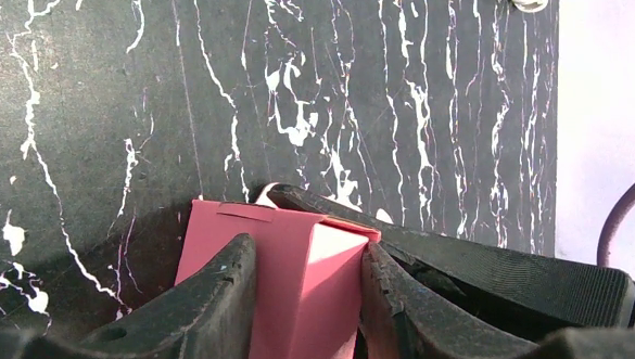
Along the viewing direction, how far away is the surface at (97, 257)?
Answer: about 15.9 centimeters
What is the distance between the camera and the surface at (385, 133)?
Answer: about 29.9 centimeters
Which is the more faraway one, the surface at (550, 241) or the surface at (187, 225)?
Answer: the surface at (550, 241)
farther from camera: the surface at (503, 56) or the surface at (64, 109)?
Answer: the surface at (503, 56)
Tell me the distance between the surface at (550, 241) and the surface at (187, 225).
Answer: about 61.6 centimeters
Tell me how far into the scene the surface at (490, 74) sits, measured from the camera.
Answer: about 43.4 centimeters
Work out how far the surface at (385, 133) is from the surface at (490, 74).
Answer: about 19.0 centimeters
